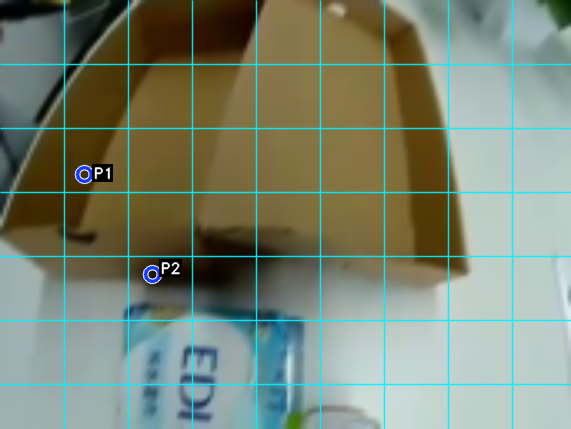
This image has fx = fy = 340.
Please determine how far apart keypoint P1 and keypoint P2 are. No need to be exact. approximately 0.13 metres
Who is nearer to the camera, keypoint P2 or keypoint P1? keypoint P2
